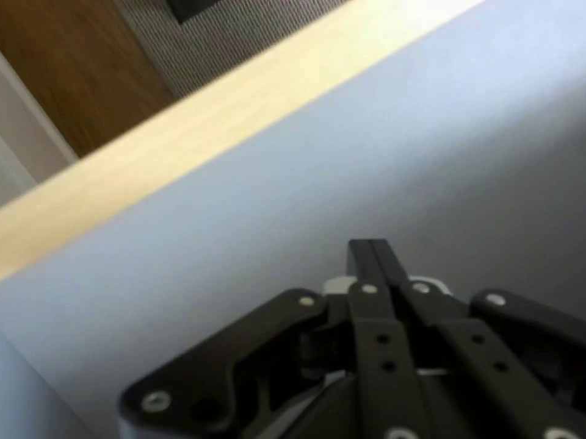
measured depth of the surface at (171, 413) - 0.082 meters
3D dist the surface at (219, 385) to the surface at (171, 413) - 0.011 meters
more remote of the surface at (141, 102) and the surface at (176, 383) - the surface at (141, 102)
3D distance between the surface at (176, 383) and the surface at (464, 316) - 0.074 meters
